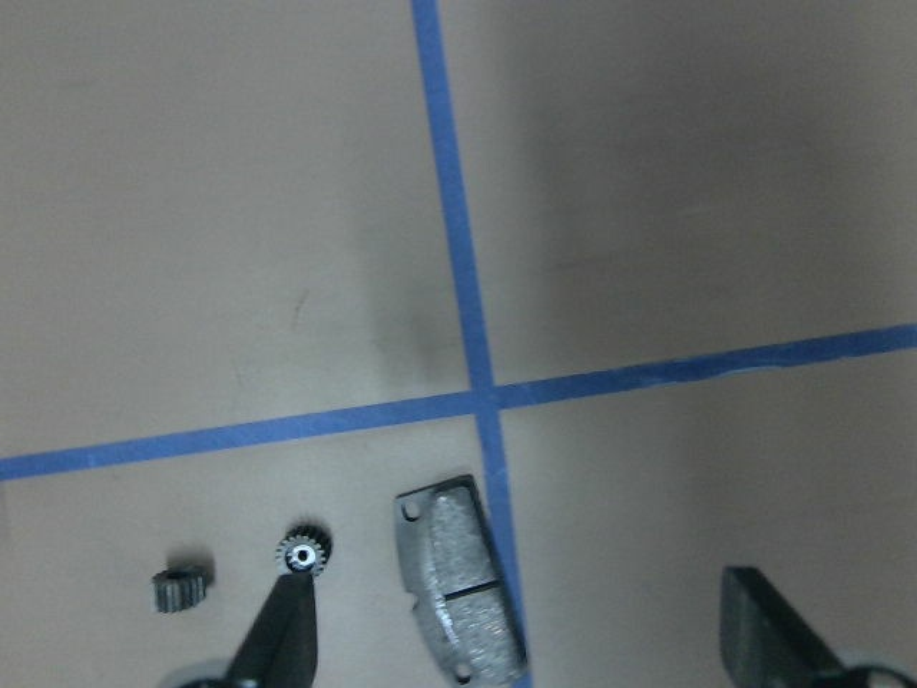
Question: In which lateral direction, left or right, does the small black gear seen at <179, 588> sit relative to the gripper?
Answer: left

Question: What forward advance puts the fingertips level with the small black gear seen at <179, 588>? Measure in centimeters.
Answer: 10.6

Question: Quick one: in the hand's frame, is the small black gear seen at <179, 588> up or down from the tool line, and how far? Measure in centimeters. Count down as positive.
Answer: 5.4

